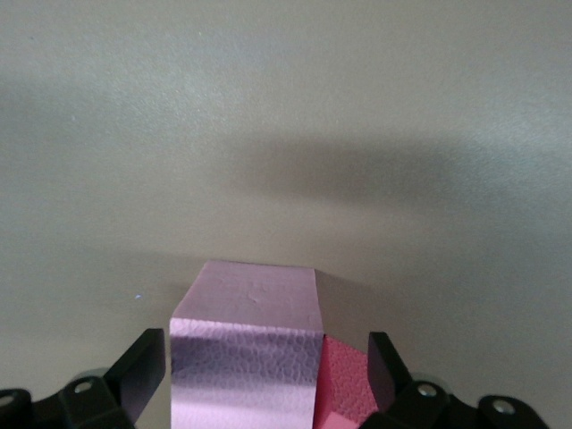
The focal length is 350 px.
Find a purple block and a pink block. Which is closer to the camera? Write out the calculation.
Purple block: pixel (247, 331), depth ≈ 13.4 cm
Pink block: pixel (344, 399), depth ≈ 15.6 cm
Comparison: 13.4 < 15.6
Closer to the camera: purple block
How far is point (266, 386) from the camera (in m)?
0.139
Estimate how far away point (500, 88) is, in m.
0.169
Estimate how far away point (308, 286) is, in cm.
17.2
